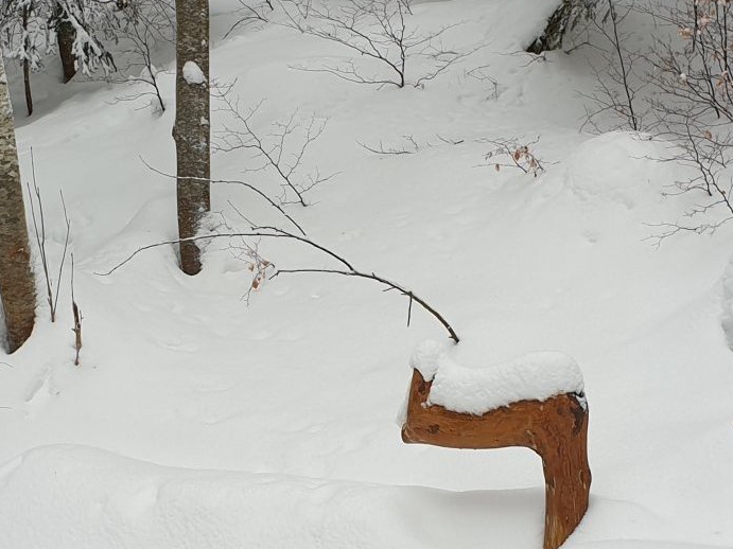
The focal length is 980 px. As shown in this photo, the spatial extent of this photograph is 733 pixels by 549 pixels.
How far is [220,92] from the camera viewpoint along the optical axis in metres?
10.8

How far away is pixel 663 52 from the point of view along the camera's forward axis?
424 inches

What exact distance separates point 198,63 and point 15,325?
288 centimetres

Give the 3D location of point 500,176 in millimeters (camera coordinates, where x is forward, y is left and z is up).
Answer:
(8758, -1173, 862)

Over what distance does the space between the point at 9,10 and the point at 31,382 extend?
6.85 m

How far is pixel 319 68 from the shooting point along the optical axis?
36.1 ft

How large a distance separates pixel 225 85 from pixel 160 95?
731 millimetres

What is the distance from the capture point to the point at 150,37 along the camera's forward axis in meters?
13.9

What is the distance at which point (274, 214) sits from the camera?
29.3ft

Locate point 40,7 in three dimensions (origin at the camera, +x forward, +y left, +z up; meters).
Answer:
(11.61, 3.89, 3.17)

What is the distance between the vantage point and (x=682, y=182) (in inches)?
293

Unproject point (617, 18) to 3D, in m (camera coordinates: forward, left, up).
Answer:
(11.08, -2.76, 2.82)

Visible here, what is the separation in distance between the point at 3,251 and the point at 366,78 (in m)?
5.38

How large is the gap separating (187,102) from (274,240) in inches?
54.6

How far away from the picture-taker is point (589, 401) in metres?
5.43

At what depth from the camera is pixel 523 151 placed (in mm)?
8333

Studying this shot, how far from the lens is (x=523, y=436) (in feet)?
12.6
